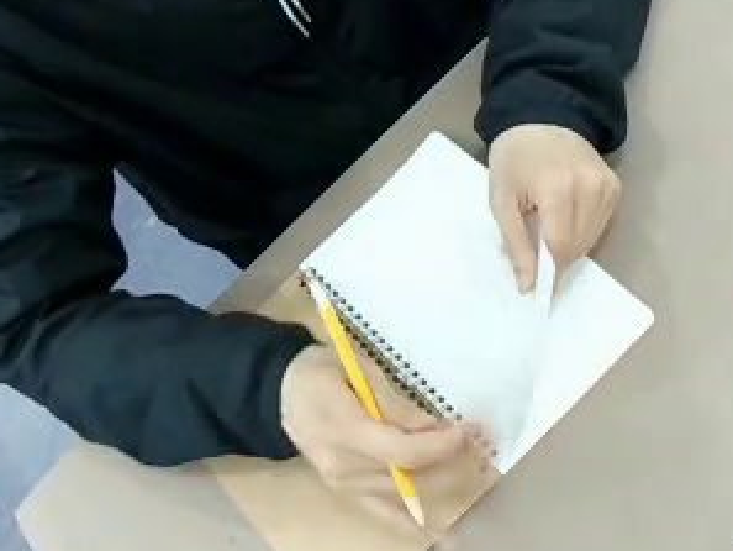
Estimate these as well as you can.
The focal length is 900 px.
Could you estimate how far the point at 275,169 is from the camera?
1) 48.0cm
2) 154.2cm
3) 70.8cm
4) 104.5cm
3
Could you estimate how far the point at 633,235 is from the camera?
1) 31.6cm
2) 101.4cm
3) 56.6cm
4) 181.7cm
3
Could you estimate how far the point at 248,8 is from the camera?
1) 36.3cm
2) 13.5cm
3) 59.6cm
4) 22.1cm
3
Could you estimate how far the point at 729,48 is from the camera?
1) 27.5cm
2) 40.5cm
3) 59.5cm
3
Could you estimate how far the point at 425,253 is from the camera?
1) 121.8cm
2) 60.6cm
2
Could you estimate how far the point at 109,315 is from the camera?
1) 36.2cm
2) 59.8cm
2
